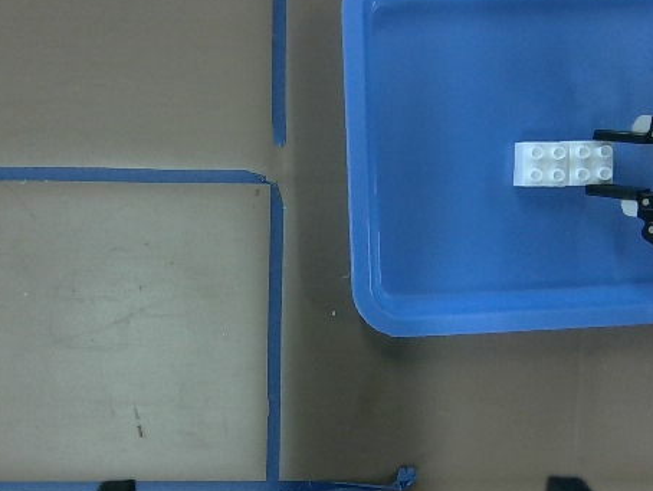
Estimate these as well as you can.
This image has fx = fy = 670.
tool tip to the tray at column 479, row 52, distance please
(in mm) Format: JSON
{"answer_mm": 407}
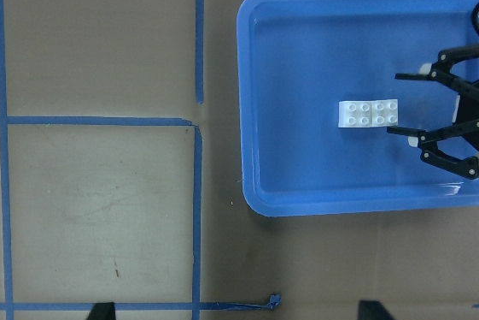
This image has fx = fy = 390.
tool tip to the tray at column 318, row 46, distance please
(in mm) Format: JSON
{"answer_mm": 408}
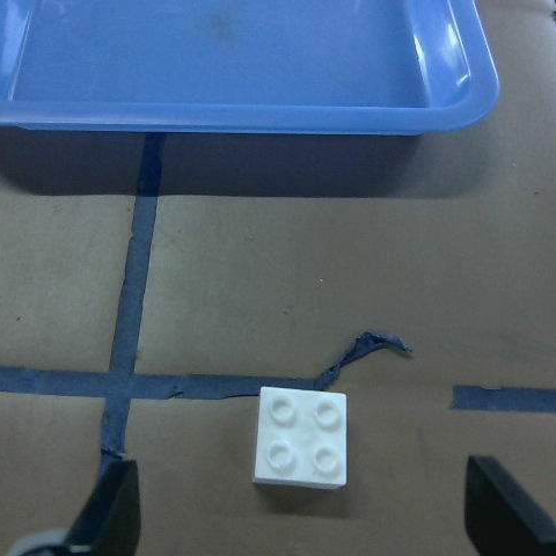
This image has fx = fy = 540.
tool tip to the tray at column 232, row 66, distance please
(in mm) Format: JSON
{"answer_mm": 223}
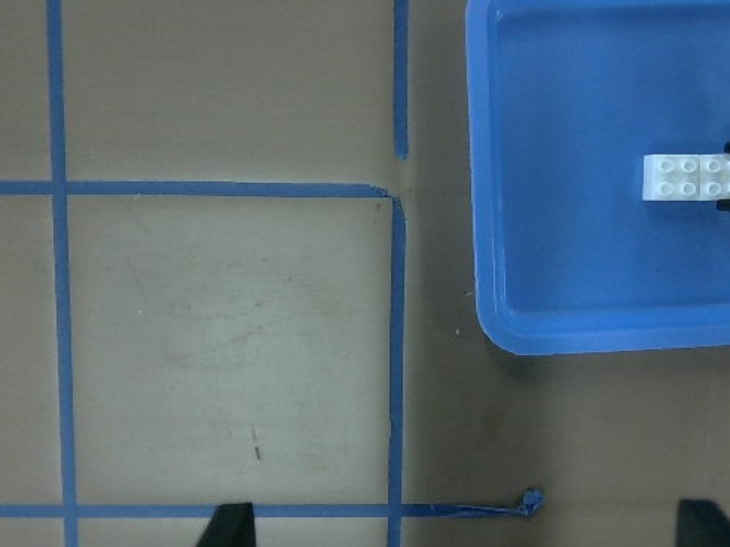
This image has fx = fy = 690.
tool tip to the tray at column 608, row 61, distance please
(in mm) Format: JSON
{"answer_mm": 408}
